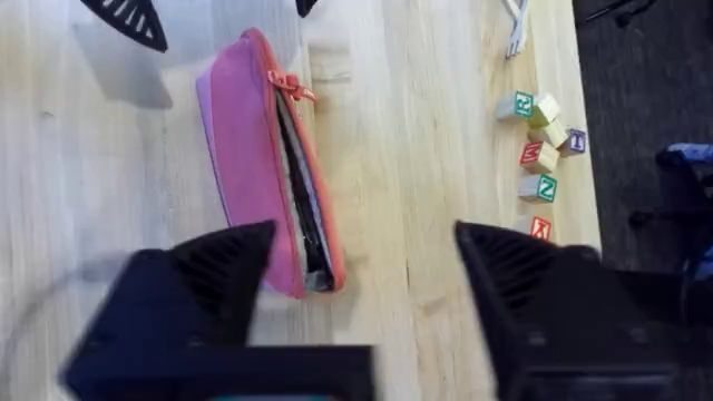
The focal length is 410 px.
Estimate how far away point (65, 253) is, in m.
0.322
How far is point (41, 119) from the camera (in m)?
0.323
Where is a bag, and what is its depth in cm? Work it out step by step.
Location: (269, 177)
Edges: (244, 32), (293, 297)
Apparent span = √((293 − 244)² + (297 − 32)²) = 269 px
True span ≈ 22.2 cm
Distance = focal length × true span / apparent span = 410 × 22.2 / 269 = 33.8 cm
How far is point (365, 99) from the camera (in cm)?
44.3
